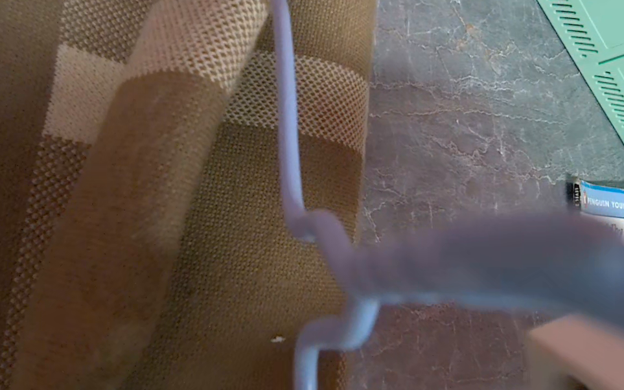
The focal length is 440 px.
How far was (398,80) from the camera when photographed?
255 mm

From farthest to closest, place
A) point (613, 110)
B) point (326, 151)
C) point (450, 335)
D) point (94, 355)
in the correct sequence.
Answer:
point (613, 110), point (450, 335), point (326, 151), point (94, 355)

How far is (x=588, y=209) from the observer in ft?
1.144

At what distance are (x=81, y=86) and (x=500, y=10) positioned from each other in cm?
29.5

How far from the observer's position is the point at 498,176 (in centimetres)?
30.0

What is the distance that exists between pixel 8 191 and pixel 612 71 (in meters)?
0.427

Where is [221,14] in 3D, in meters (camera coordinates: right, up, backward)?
(-0.027, 0.051, -0.130)

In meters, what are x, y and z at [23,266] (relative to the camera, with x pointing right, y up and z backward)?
(-0.093, -0.021, -0.141)

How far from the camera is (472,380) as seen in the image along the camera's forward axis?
265mm

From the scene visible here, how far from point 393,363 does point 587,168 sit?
0.840 ft

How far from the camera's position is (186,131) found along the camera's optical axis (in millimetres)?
122

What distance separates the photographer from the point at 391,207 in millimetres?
242

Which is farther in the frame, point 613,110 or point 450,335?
point 613,110

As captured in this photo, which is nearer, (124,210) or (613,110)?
(124,210)

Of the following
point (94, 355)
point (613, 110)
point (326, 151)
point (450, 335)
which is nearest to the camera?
point (94, 355)

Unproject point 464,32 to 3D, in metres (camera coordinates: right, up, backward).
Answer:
(0.105, 0.105, -0.296)

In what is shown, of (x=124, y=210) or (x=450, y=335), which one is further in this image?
(x=450, y=335)

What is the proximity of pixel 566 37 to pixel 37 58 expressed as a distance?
0.383m

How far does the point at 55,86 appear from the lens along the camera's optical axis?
15.0 centimetres

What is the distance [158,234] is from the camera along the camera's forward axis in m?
0.119

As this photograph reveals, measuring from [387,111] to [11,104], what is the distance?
17.8 cm

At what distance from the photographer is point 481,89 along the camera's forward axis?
300 millimetres
